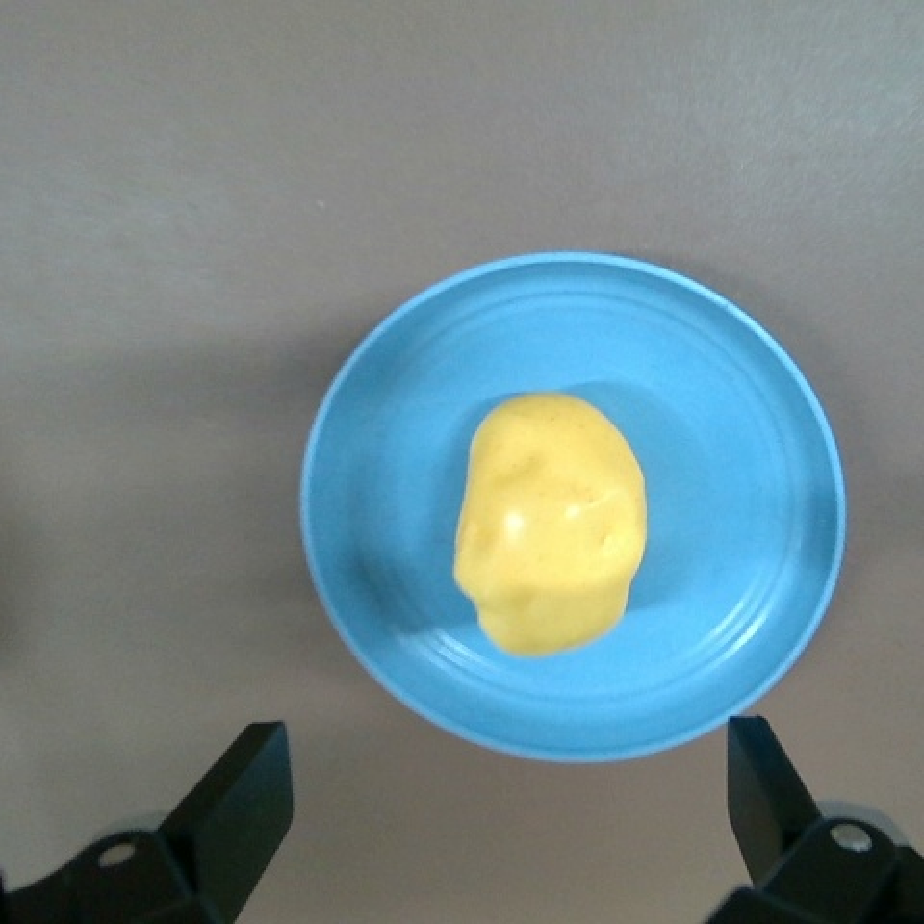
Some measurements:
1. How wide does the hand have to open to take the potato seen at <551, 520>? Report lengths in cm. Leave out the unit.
6.3
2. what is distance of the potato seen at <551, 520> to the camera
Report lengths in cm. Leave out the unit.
23.9
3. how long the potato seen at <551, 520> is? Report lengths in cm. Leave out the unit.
9.1
